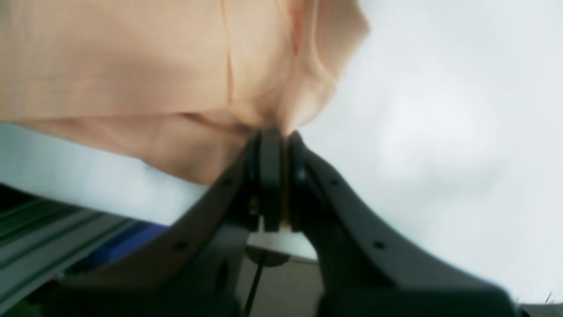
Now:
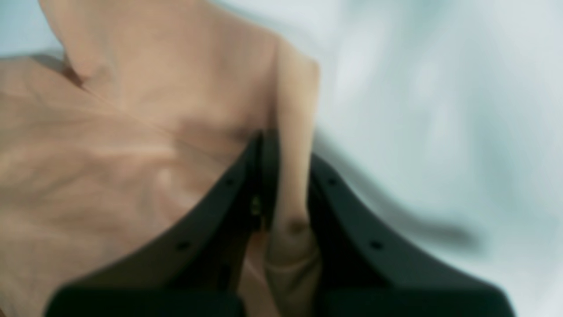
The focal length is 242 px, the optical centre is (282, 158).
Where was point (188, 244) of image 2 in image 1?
on the gripper
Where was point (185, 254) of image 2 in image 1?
on the gripper
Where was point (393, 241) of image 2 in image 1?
on the gripper
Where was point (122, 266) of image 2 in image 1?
on the gripper
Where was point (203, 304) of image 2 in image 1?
on the gripper
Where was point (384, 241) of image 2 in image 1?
on the gripper
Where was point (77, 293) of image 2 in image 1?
on the gripper
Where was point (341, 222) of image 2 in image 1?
on the gripper
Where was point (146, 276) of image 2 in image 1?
on the gripper
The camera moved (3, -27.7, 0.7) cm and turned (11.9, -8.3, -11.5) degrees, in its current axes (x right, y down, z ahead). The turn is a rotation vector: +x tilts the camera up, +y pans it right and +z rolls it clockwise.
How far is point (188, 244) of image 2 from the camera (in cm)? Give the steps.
Same point in image 1: it moves with the camera, so can't triangulate
Depth ≈ 5.8 cm
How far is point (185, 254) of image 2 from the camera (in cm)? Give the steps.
Same point in image 1: it moves with the camera, so can't triangulate
Depth ≈ 5.5 cm
